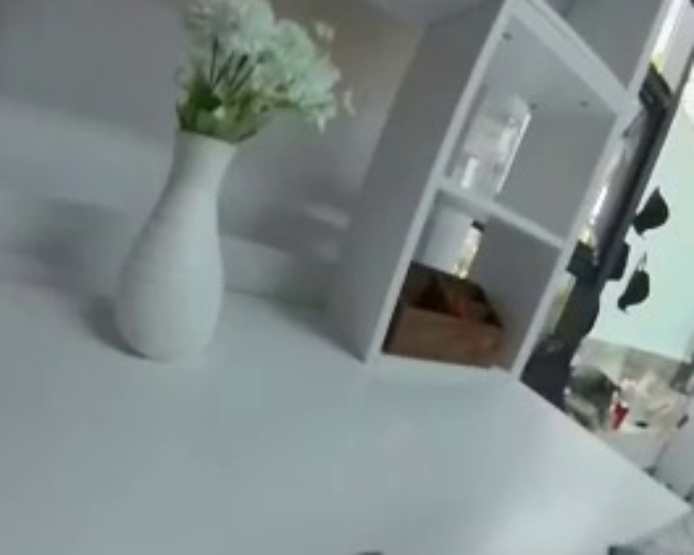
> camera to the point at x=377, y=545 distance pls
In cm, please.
21.6 cm.
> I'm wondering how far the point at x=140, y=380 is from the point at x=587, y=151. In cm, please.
Somewhere around 66.9 cm.
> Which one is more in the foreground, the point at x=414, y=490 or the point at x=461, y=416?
The point at x=414, y=490, by the look of it.
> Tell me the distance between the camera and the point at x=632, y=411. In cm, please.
154.4 cm or so.
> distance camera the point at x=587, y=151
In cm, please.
56.6 cm, roughly.
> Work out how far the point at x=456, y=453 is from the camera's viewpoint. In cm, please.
Depth: 34.3 cm.
